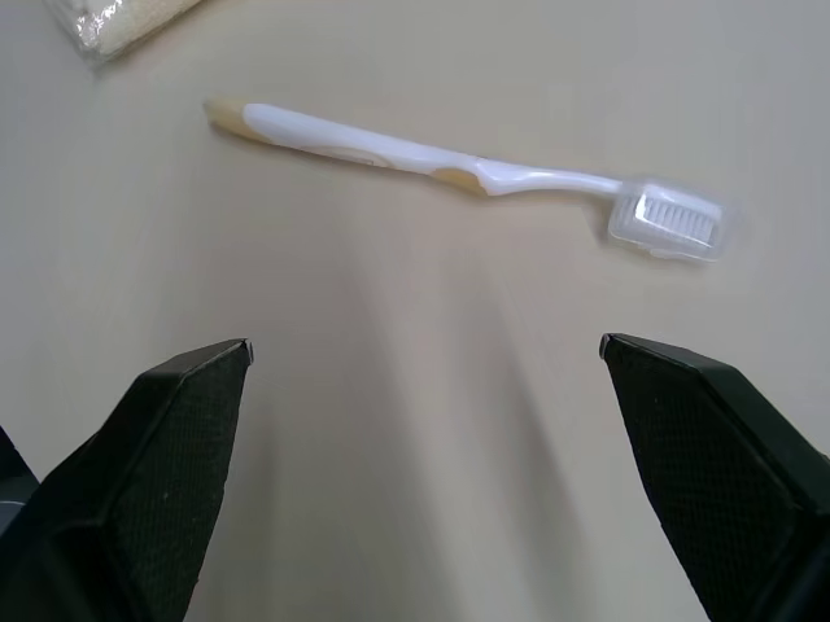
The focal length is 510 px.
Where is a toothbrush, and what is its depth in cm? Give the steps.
Pixel: (442, 161)
Opposite edges: (259, 103), (724, 238)
Span in the image = √((724 − 259)² + (238 − 103)²) = 484 px
Real span ≈ 15.9 cm
Distance = focal length × real span ÷ span in the image = 510 × 15.9 ÷ 484 = 16.8 cm
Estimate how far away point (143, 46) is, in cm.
20.0
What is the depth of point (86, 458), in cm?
6.0
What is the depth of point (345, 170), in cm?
17.9
